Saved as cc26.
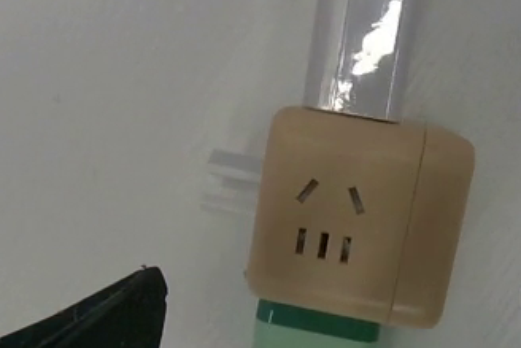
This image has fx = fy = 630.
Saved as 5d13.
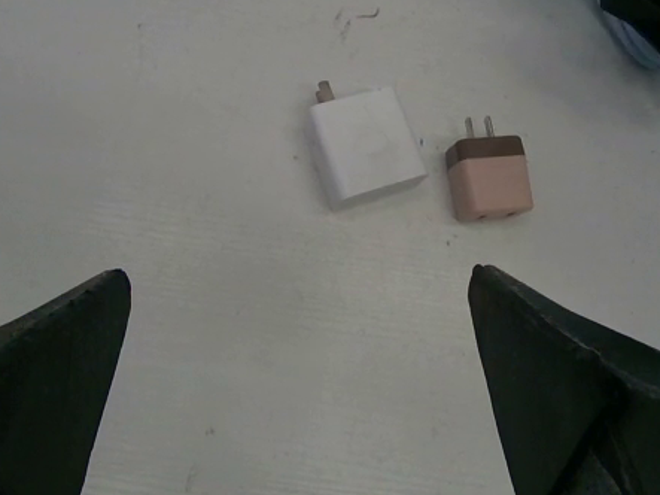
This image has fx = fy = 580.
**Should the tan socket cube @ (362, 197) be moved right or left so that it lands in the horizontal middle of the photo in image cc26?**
left

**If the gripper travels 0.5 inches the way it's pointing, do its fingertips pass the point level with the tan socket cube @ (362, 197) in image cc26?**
no

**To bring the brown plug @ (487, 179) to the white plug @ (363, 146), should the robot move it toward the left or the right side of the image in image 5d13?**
left

